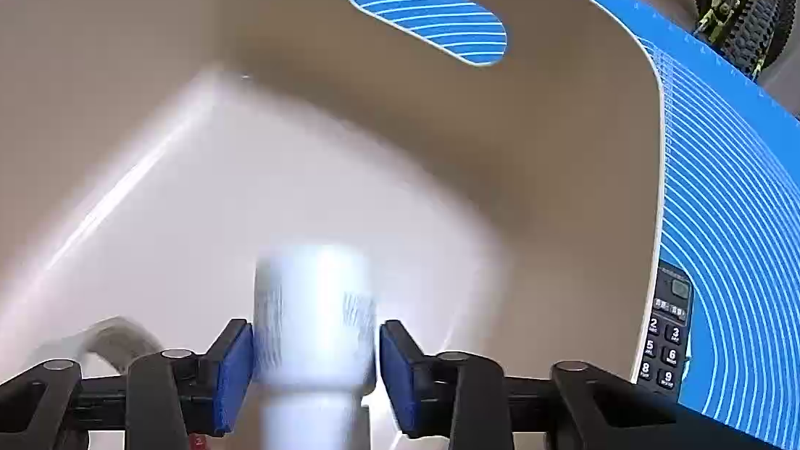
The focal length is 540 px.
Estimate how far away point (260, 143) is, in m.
0.271
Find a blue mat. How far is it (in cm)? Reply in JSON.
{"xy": [764, 164], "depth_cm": 34.0}
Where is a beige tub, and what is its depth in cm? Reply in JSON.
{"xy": [53, 48], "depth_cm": 17.6}
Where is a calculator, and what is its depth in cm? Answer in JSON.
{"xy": [667, 338], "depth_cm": 20.8}
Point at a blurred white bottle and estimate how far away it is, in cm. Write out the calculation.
Location: (314, 338)
Edge pixels: (256, 352), (375, 352)
Span in the image = 375 - 256 = 119 px
Real span ≈ 2.9 cm
Distance = focal length · real span / span in the image = 540 · 2.9 / 119 = 13.2 cm
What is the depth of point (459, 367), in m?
0.096
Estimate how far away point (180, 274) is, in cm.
22.9
